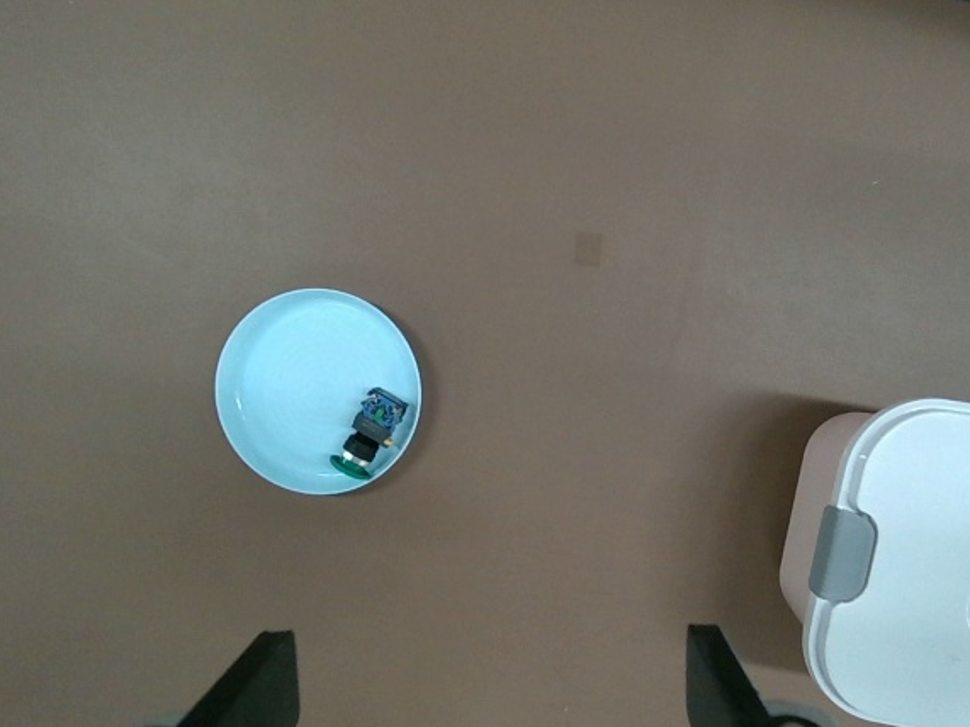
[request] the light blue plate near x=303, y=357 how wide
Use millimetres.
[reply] 184 millimetres
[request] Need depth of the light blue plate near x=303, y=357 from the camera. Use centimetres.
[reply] 60.1 centimetres
